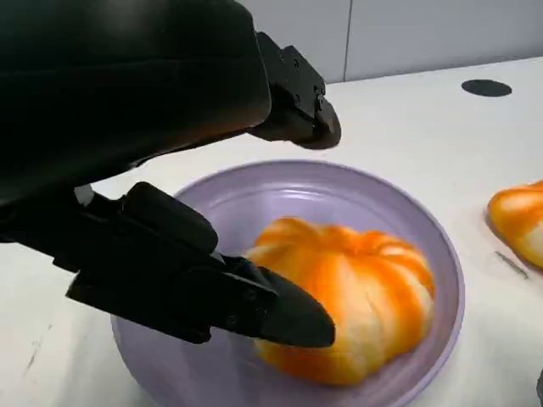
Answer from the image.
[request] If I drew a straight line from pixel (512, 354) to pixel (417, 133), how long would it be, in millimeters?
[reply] roughly 212 mm
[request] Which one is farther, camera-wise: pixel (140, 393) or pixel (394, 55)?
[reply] pixel (394, 55)
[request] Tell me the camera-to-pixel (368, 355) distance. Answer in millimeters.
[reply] roughly 142 mm
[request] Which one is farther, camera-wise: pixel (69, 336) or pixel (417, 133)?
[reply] pixel (417, 133)
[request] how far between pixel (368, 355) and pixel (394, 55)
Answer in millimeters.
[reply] roughly 385 mm
